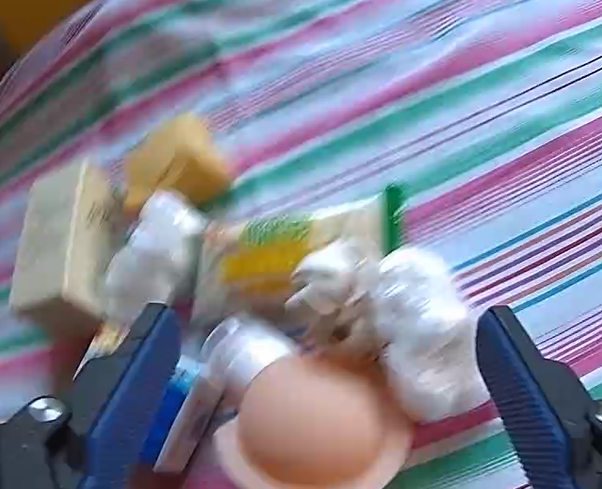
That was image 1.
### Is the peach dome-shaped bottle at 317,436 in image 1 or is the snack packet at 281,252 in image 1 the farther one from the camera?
the snack packet

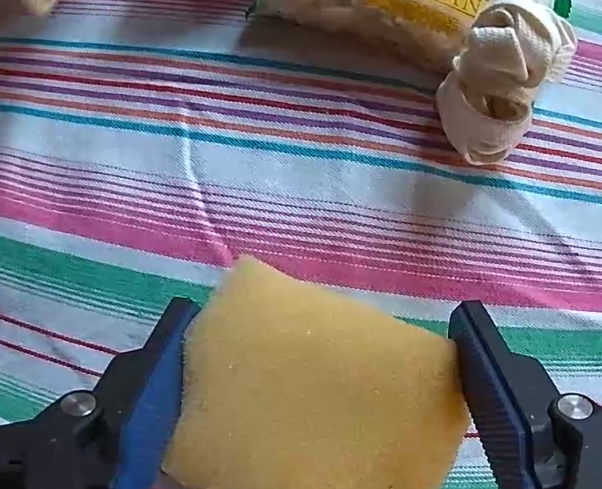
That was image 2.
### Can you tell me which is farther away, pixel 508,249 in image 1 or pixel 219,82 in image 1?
pixel 219,82 in image 1

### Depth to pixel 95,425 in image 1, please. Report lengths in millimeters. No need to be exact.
77mm

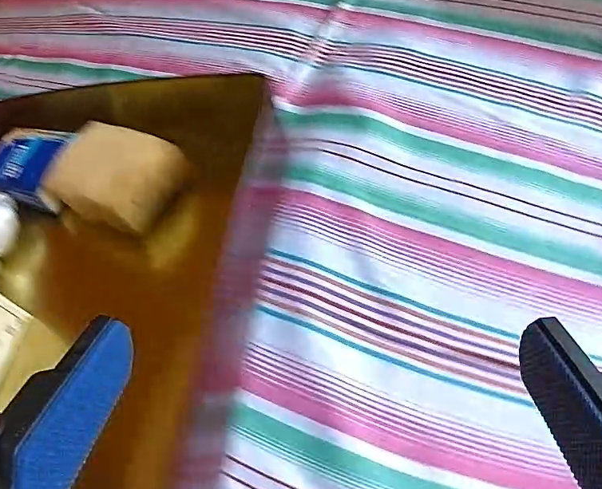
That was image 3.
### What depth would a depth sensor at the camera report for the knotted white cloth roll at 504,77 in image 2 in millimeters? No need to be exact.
117mm

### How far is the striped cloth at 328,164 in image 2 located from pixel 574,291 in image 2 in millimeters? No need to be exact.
91mm

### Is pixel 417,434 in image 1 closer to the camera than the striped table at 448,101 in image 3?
yes

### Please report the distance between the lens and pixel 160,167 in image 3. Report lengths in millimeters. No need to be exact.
267mm

